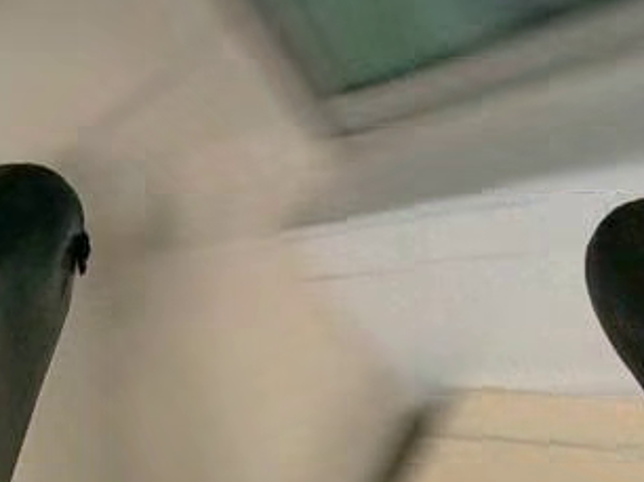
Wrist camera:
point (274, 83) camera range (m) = 0.937
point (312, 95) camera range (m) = 0.934
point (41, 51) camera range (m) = 0.788
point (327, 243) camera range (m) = 0.876
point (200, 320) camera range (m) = 0.861
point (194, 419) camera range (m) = 0.850
